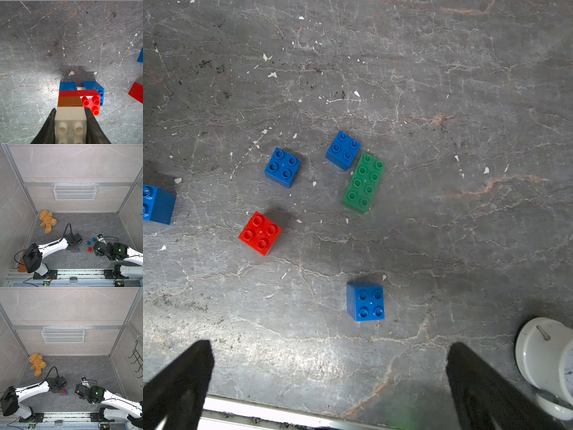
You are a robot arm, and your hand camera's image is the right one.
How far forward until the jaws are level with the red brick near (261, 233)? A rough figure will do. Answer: 15cm
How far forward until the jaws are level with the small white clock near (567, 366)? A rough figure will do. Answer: 11cm
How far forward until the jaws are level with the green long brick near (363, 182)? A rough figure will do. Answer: 21cm
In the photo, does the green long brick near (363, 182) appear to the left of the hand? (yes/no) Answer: no
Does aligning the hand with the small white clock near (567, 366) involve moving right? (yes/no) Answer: yes
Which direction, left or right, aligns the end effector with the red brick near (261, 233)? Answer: left
